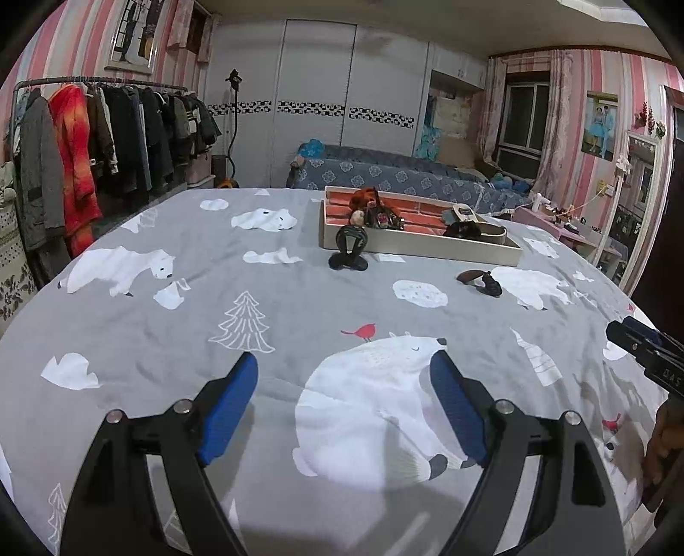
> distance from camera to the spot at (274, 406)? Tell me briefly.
Estimated at 0.15 meters.
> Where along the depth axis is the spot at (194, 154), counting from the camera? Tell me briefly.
Looks like 1.93 meters.
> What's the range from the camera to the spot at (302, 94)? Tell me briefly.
The depth is 2.79 meters.
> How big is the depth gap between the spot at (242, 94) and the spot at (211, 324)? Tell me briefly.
Just about 2.47 meters.
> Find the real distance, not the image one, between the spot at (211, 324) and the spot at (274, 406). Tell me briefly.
Straight line: 0.10 meters.
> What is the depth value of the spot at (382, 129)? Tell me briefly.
Approximately 3.15 meters.
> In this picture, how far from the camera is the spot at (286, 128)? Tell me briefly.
That's 3.02 meters.
